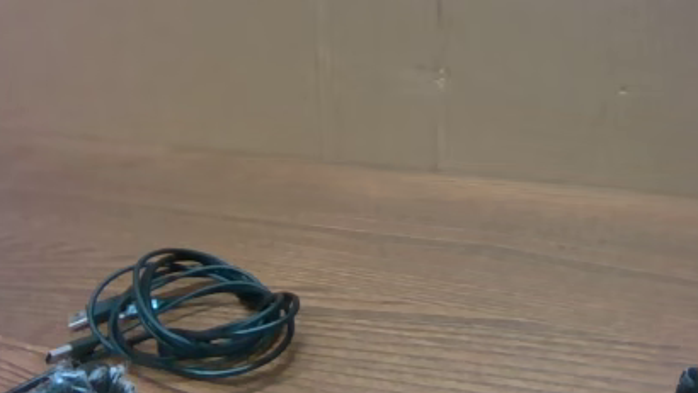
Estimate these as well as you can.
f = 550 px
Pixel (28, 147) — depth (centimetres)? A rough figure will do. 82
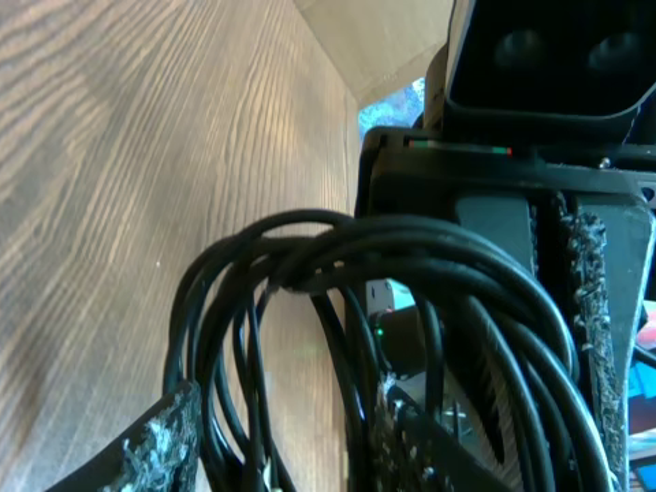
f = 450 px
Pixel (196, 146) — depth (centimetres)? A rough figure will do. 34
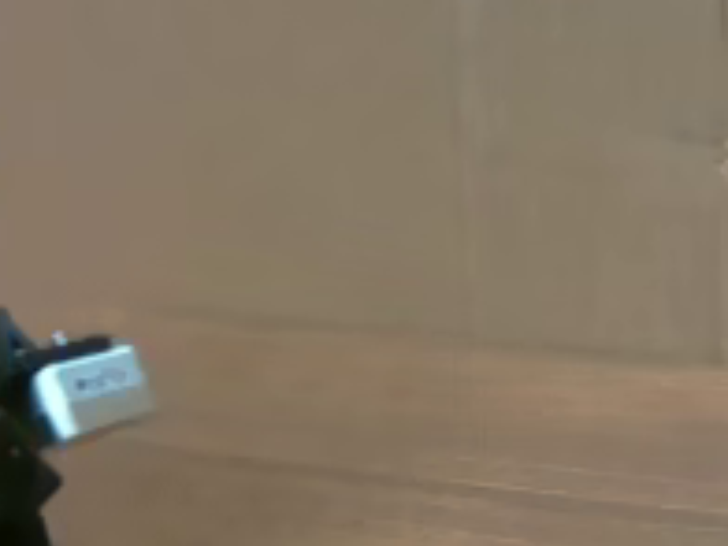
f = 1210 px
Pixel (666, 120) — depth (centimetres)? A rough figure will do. 61
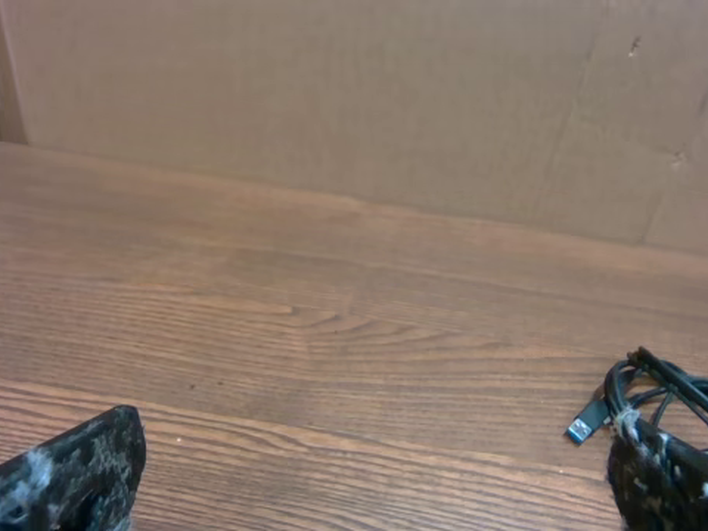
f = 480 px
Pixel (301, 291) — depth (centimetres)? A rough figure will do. 43
